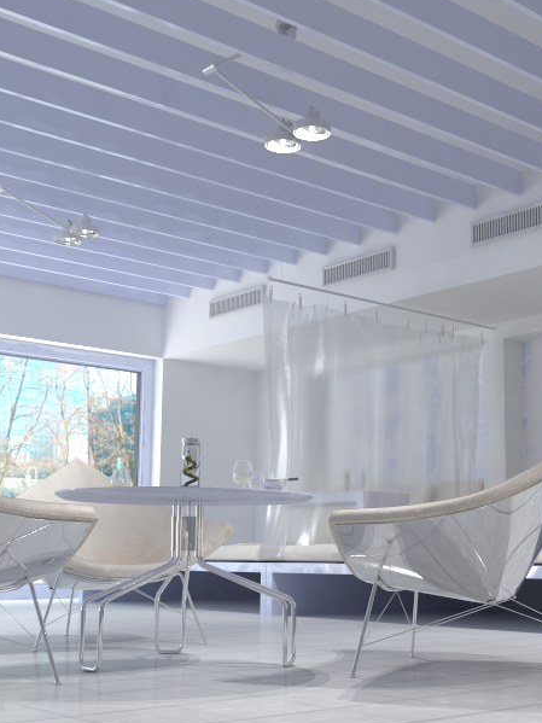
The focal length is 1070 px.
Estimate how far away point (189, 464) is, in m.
3.474
